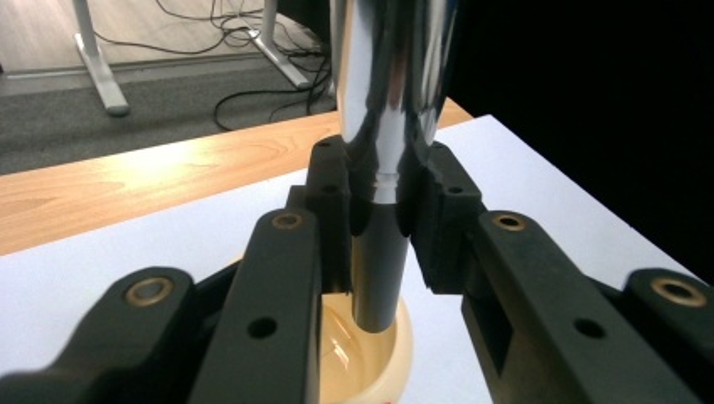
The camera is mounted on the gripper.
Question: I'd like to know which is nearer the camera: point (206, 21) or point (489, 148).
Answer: point (489, 148)

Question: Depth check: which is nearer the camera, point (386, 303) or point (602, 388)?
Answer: point (602, 388)

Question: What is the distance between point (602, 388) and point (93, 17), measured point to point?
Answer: approximately 219.2 cm

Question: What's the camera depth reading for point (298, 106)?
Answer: approximately 164.5 cm

